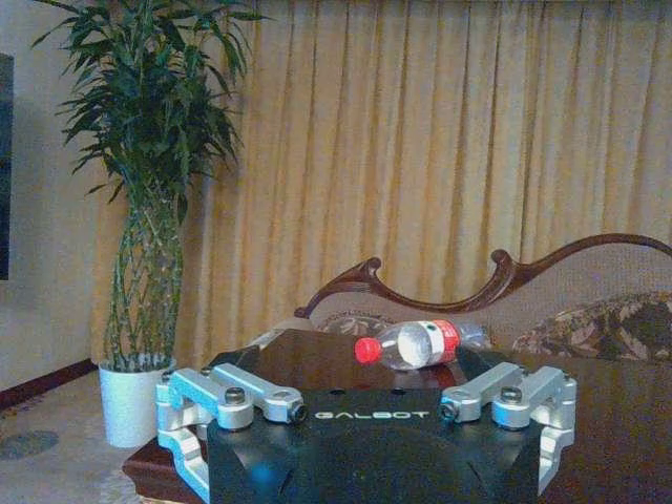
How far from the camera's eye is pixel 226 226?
2499mm

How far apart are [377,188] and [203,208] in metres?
1.055

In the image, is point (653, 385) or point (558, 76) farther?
point (558, 76)

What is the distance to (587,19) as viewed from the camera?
7.397ft

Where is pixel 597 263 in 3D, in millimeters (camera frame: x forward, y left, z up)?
(1740, -1099, -24)

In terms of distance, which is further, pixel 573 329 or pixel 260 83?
pixel 260 83

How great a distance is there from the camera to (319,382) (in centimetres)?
47.6

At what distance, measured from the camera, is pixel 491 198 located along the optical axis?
2.288 m

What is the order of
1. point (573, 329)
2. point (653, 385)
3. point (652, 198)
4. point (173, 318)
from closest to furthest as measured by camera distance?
point (653, 385) → point (573, 329) → point (173, 318) → point (652, 198)

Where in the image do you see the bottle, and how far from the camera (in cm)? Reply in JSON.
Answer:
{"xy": [415, 342], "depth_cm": 55.7}

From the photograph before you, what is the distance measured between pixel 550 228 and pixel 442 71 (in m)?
1.076

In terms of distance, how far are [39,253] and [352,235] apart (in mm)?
1722

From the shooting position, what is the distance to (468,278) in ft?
7.578

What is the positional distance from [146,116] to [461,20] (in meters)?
1.769

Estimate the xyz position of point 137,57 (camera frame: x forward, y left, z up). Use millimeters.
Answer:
(1710, 841, 837)

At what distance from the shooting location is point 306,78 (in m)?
2.426

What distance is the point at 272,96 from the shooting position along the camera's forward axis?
2454mm

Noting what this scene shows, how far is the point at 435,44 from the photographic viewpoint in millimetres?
2325
